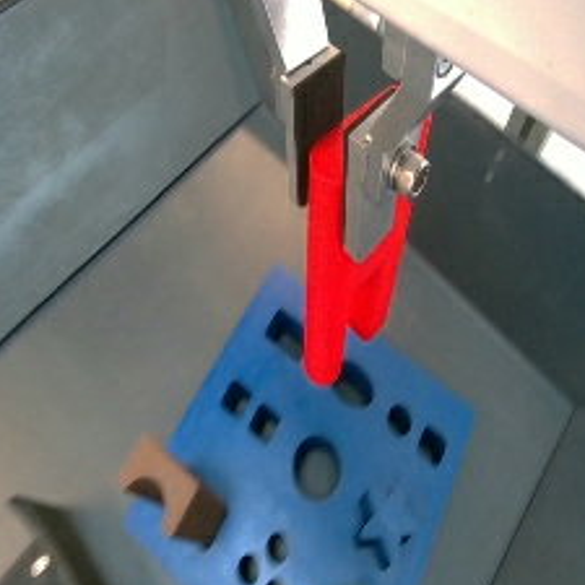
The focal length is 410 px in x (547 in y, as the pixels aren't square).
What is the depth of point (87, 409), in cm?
42.5
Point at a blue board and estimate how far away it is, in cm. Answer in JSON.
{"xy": [341, 490], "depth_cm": 35.2}
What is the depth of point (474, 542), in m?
0.383
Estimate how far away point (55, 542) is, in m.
0.337
